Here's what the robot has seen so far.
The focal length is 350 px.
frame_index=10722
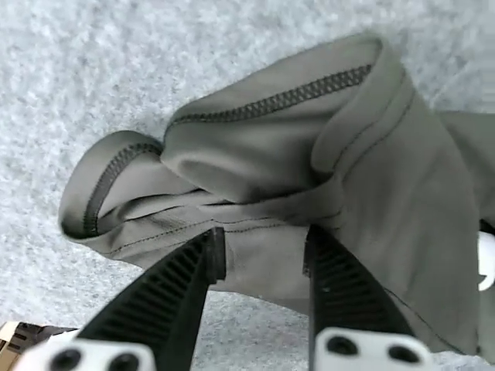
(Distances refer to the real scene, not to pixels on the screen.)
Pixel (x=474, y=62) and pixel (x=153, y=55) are 12.1 cm apart.
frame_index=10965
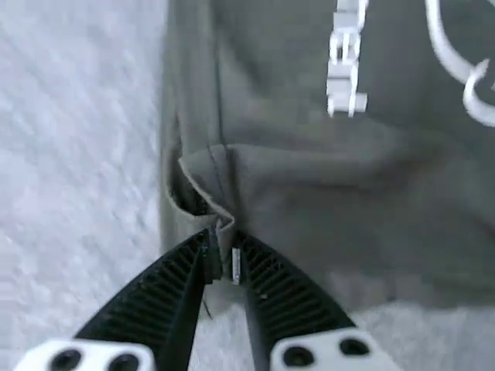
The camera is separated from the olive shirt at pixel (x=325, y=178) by 15.9 cm.
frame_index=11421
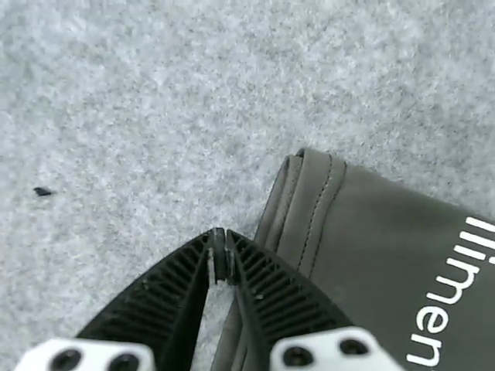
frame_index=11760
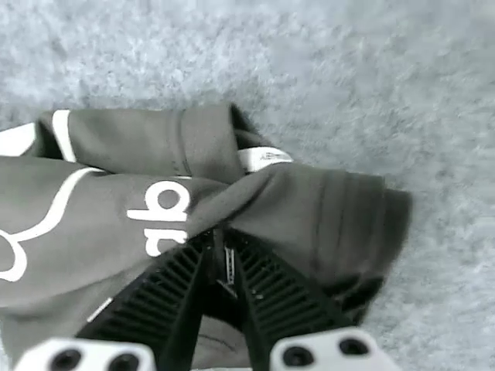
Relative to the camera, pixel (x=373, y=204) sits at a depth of 13.7 cm.
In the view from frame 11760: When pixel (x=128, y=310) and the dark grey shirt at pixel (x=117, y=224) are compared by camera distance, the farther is the dark grey shirt at pixel (x=117, y=224).
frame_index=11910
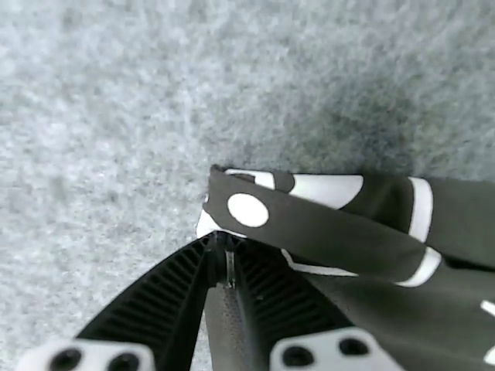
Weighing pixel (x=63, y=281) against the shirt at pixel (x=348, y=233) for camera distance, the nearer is the shirt at pixel (x=348, y=233).
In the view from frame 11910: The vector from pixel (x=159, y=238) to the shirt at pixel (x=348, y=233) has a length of 6.2 cm.
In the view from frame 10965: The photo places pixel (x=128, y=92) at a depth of 16.1 cm.
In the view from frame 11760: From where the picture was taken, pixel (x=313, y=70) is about 14.1 cm away.
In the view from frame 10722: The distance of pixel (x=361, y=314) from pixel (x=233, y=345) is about 18.2 cm.
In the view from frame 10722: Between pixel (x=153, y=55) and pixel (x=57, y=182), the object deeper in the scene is pixel (x=57, y=182).
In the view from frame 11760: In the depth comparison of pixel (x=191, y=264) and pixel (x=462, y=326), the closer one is pixel (x=191, y=264).
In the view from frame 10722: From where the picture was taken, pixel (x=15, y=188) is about 17.7 cm away.
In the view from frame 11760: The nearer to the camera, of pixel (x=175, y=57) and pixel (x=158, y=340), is pixel (x=158, y=340).
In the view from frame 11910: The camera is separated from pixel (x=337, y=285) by 12.6 cm.
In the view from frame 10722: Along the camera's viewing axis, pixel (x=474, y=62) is 13.1 cm out.
